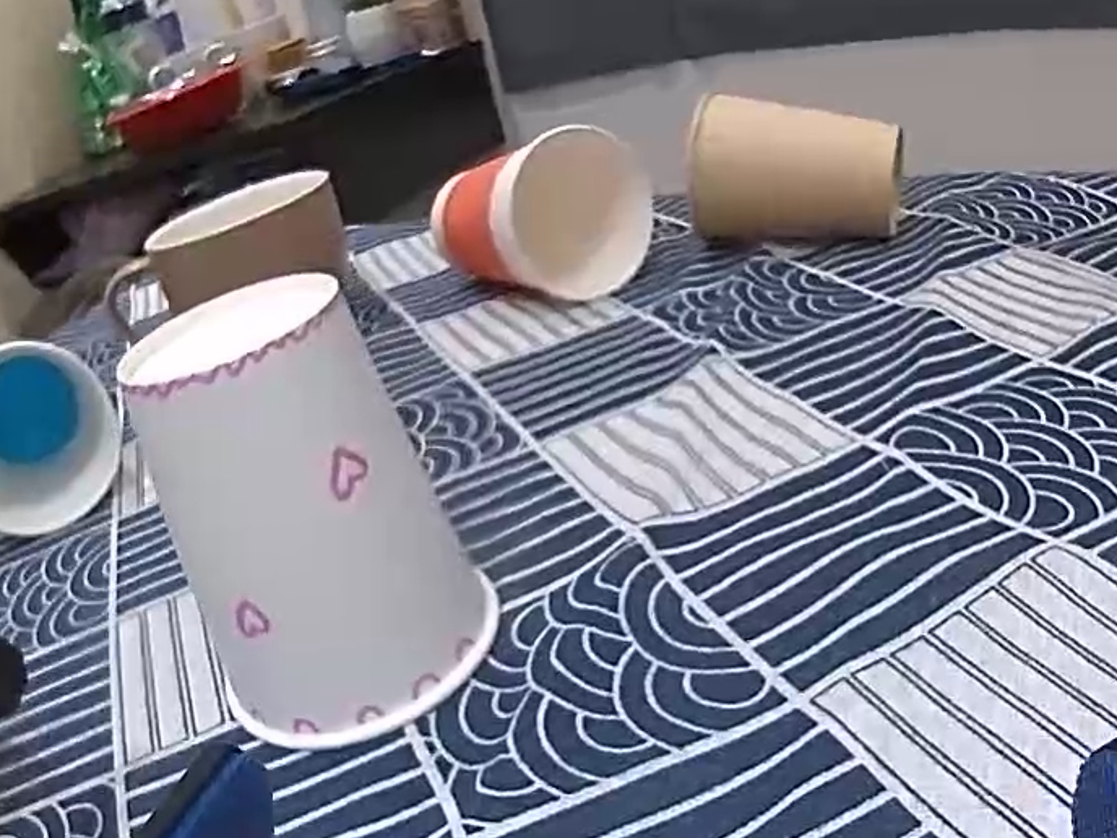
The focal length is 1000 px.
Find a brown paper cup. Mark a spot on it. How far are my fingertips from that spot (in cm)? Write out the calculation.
Where the fingertips would meet: at (665, 750), depth ≈ 12.9 cm
Brown paper cup: at (775, 171), depth ≈ 41.4 cm
Ahead = object depth − fingertip depth = 41.4 − 12.9 = 28.5 cm
Right of the fingertips ≈ 4.9 cm
Down from the fingertips ≈ -16.6 cm
Straight-line distance = √(ahead² + right² + down²) = √(28.5² + 4.9² + (-16.6)²) = 33.3 cm
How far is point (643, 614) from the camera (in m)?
0.239
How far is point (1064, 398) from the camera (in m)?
0.286
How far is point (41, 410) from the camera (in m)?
0.395
